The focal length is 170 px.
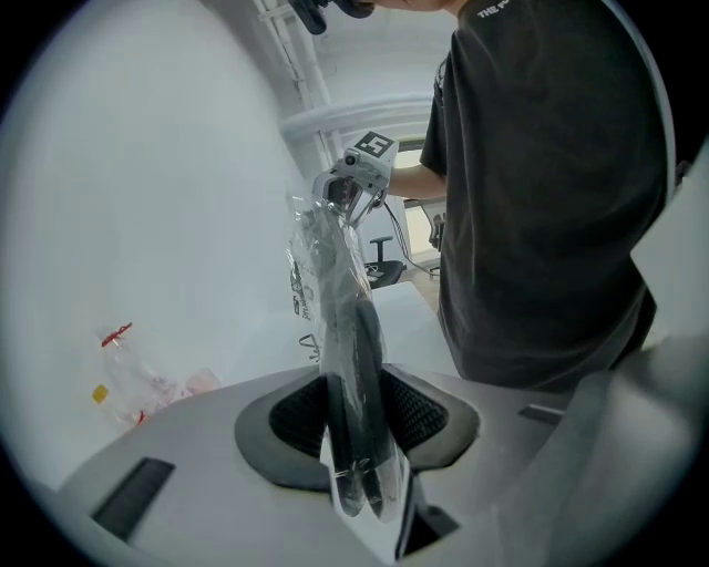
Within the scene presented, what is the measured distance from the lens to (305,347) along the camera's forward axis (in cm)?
43.9

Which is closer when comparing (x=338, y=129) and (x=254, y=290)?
(x=254, y=290)

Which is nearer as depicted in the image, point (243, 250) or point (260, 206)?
point (243, 250)

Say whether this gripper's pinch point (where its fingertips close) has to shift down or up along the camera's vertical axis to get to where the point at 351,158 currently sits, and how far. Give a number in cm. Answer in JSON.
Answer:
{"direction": "up", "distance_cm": 25.7}

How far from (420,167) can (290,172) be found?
1510mm

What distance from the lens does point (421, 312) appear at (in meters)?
0.447

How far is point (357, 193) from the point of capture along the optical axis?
24.9 cm

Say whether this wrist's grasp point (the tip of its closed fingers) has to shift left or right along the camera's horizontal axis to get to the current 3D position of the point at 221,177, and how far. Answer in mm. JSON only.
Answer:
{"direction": "left", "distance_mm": 525}

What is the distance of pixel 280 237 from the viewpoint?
0.945 metres

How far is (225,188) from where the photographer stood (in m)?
0.505

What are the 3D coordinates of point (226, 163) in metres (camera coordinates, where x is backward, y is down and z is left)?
(-0.508, -0.496, 0.539)

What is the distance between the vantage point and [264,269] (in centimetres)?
70.6

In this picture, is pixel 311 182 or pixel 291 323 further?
pixel 311 182

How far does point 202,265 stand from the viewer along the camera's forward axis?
0.378 meters

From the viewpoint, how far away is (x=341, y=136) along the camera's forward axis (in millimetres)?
1535

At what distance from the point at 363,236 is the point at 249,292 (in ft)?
5.298

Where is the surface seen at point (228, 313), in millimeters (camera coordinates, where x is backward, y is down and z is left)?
(-446, 100, 396)

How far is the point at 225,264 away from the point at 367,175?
51.8 centimetres

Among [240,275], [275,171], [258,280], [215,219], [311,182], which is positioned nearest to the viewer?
[215,219]

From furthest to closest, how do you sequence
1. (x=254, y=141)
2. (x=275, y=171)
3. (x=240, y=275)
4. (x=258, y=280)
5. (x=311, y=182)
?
(x=311, y=182), (x=275, y=171), (x=254, y=141), (x=258, y=280), (x=240, y=275)

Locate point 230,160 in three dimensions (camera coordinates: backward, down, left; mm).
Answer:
(-537, -537, 548)

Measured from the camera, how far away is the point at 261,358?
1.404 feet

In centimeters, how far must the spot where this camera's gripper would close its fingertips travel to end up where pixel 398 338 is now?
30.6

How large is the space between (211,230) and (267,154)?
2.885ft

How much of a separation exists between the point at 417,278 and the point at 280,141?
2.246 meters

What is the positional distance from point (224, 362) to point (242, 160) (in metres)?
0.883

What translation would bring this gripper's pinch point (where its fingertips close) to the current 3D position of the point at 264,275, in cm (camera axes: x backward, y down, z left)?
(-58.7, -8.4, 41.8)
